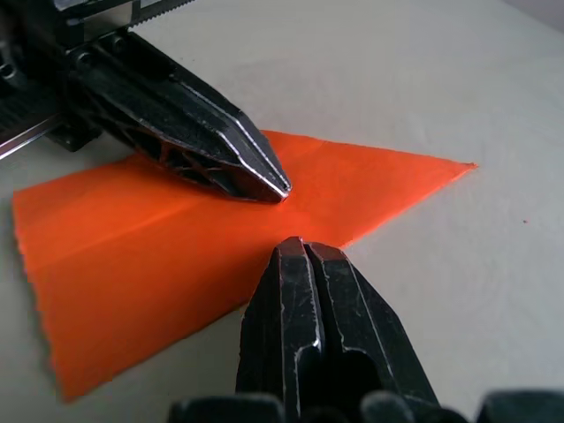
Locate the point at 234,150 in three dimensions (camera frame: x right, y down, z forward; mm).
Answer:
(-15, -19, 107)

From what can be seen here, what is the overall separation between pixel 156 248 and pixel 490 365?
101 mm

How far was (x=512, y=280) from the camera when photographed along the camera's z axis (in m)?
0.11

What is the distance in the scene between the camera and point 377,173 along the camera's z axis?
0.436 feet

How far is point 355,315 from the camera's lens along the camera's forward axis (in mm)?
64

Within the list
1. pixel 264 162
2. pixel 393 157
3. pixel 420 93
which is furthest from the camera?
pixel 420 93

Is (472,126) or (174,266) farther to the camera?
(472,126)

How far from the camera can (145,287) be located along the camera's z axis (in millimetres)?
96

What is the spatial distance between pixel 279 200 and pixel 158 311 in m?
0.05

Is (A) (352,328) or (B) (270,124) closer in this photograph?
(A) (352,328)

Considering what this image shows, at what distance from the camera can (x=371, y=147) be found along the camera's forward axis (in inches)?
5.64

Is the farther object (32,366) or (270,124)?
(270,124)

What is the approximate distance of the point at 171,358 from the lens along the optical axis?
8.6 cm

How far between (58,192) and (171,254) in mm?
49

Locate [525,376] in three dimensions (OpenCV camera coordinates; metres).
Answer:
(0.067, 0.046, 0.094)

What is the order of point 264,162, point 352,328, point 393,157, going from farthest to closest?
point 393,157
point 264,162
point 352,328

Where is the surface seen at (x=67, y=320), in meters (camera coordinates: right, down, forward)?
(-0.055, 0.028, 0.089)

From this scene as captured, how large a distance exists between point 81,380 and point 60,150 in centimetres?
9.0

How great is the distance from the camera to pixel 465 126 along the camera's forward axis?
0.17 meters

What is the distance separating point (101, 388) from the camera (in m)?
0.08

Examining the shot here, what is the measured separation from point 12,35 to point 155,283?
0.292 feet

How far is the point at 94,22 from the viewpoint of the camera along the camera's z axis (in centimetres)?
10.0

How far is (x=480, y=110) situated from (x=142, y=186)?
16.9 cm
